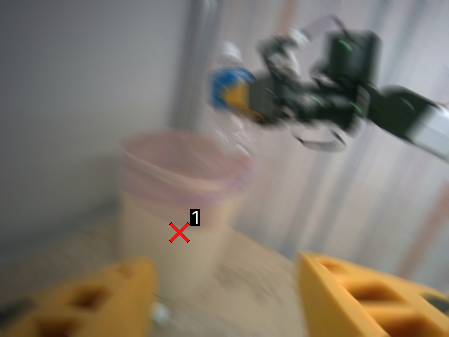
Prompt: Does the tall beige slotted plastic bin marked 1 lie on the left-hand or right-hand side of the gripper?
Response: I'm going with left.

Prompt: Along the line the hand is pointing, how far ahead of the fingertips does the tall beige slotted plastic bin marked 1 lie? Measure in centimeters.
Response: 32.6 cm more.

